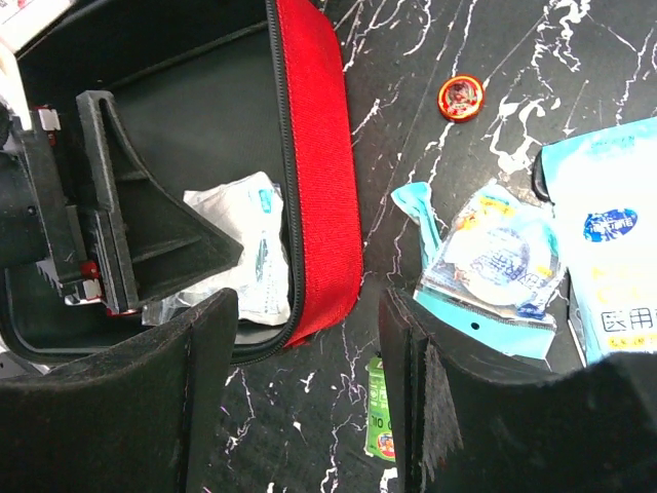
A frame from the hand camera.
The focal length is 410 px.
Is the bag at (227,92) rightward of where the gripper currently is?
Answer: no
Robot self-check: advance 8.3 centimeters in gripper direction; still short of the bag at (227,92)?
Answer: yes
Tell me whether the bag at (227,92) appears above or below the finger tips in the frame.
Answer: above
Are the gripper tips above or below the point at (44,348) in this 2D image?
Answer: above
